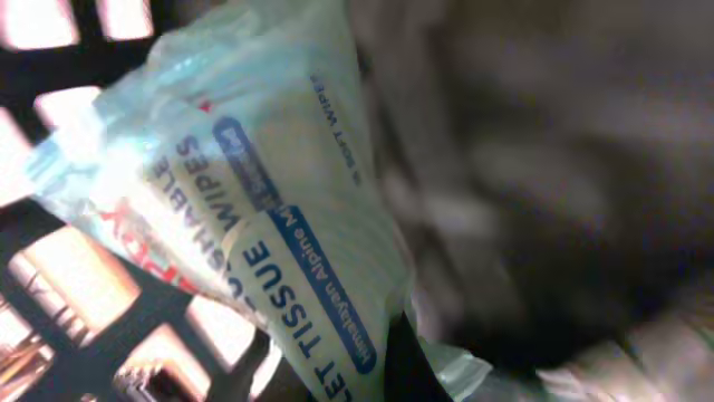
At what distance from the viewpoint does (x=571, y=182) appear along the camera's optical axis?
104 millimetres

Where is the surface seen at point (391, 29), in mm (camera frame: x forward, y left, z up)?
(105, -10, 50)

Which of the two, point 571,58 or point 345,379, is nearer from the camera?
point 345,379

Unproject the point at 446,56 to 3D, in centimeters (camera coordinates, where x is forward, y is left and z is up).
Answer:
(10.0, -2.5, 4.1)

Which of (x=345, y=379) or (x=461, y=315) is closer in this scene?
(x=345, y=379)

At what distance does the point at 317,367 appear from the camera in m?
0.064

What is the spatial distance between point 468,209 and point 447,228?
0.010m

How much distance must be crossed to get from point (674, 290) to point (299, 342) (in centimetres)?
11.2

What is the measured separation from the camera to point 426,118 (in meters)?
0.110

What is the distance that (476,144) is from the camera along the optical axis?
10.8cm

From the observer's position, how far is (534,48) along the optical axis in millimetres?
92

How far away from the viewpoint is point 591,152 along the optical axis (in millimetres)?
99

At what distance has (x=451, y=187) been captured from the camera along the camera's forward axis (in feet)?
0.385

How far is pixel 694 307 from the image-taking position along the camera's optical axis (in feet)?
0.334

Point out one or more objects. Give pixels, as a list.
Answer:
- wipes pack [268, 223]

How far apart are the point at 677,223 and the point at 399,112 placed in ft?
0.275

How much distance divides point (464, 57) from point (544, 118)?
1.09 inches

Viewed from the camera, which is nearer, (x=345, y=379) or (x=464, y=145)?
(x=345, y=379)
